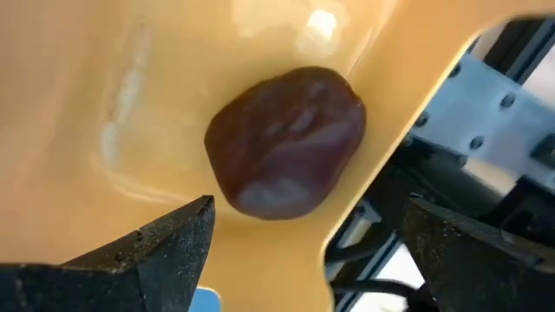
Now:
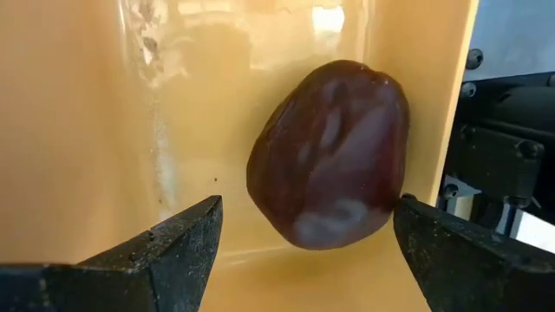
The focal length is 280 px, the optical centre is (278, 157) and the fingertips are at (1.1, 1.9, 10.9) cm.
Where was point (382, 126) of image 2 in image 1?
[343, 136]
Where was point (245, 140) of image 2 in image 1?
[221, 96]
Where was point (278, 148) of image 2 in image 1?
[252, 116]
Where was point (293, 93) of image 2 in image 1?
[283, 76]
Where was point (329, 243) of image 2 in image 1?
[257, 209]
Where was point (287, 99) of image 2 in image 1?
[275, 78]
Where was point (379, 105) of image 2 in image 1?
[347, 119]
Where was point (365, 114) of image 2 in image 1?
[334, 122]
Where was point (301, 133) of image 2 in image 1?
[277, 113]
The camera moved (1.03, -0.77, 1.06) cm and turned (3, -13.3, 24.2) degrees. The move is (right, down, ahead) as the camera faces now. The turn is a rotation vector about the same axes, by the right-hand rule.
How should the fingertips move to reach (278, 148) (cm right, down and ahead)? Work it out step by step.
Same point in image 1: (252, 116)
Lens distortion: small
With the camera's turn undone = (252, 116) rotated by (-3, 13.3, -24.2) degrees = (304, 131)
Disparity in x = 304 − 278 = 26 px
Pixels from centre = 304 − 278 = 26 px
Depth = (focal length × move right − pixels from centre × move ahead) / disparity = (280 × 1.03 − 26 × 1.06) / 26 = (288.4 − 27.56) / 26 = 260.84 / 26 = 10.0 cm
Right of the camera = (x − centre x) × depth / focal length = (278 − 278) × 10.0 / 280 = 0.0 cm
Down from the camera = (y − centre y) × depth / focal length = (148 − 157) × 10.0 / 280 = -0.3 cm
Offset = (right, down, depth) − fingertips = (0.0, -0.3, 10.0) − (1.1, 1.9, 10.9) = (-1.1, -2.2, -0.9) cm
If I closed now, would that point be between the fingertips? no
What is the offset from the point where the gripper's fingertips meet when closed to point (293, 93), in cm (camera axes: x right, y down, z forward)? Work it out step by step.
Same point in image 1: (283, 76)
Lens distortion: small
With the camera's turn undone = (283, 76) rotated by (-3, 13.3, -24.2) degrees = (316, 82)
Disparity in x = 316 − 293 = 23 px
Pixels from centre = 316 − 278 = 38 px
Depth = (focal length × move right − pixels from centre × move ahead) / disparity = (280 × 1.03 − 38 × 1.06) / 23 = (288.4 − 40.28) / 23 = 248.12 / 23 = 10.8 cm
Right of the camera = (x − centre x) × depth / focal length = (293 − 278) × 10.8 / 280 = 0.6 cm
Down from the camera = (y − centre y) × depth / focal length = (93 − 157) × 10.8 / 280 = -2.5 cm
Offset = (right, down, depth) − fingertips = (0.6, -2.5, 10.8) − (1.1, 1.9, 10.9) = (-0.5, -4.4, -0.1) cm
If I closed now, would that point be between the fingertips? no
